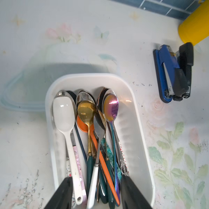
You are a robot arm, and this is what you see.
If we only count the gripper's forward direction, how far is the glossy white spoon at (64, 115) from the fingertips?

0.12 m

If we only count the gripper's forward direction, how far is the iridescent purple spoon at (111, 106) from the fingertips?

0.17 m

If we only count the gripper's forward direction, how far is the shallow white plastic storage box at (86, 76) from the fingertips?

0.16 m

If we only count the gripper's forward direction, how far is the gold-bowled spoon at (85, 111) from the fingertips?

0.15 m

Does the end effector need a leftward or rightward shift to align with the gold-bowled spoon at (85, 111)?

left

